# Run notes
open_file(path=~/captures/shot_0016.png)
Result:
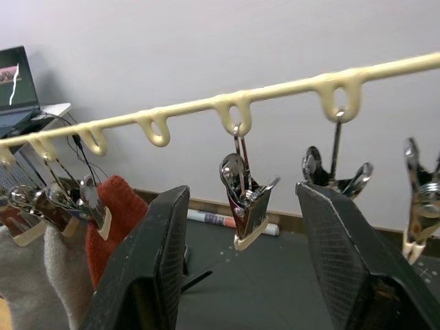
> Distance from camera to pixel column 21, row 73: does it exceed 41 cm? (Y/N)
Y
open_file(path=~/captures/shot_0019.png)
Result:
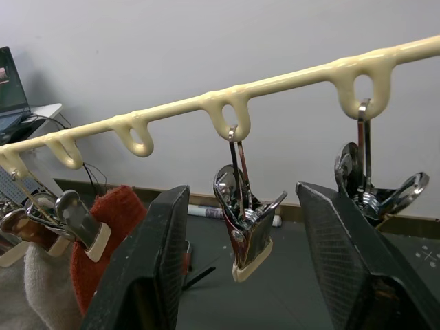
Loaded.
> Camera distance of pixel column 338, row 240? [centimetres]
7.1
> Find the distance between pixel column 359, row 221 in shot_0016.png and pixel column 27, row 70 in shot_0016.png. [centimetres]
125.6
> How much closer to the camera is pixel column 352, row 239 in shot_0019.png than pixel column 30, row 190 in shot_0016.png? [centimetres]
10.0
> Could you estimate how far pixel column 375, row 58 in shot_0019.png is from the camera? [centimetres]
9.6
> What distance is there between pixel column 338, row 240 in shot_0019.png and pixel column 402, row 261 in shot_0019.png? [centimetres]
1.5
